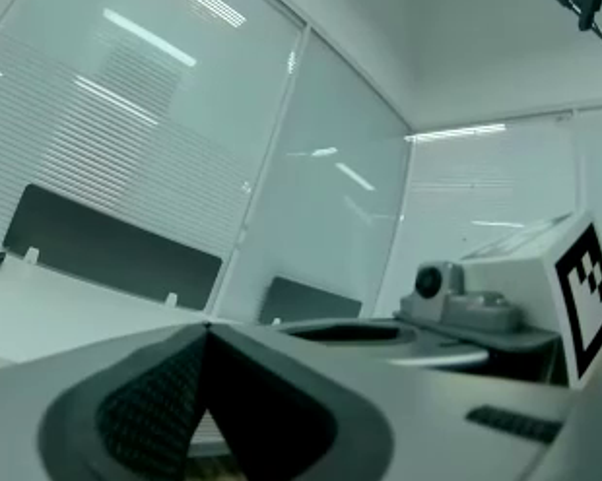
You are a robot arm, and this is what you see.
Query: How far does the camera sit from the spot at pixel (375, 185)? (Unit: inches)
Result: ~78.2 in
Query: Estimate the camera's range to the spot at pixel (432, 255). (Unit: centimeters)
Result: ~212.1 cm
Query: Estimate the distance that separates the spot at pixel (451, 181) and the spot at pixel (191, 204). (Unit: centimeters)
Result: ~192.8 cm
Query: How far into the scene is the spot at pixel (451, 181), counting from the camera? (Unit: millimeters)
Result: ~2192 mm
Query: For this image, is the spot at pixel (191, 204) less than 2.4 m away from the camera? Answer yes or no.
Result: Yes
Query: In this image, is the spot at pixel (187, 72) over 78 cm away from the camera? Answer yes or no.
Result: Yes
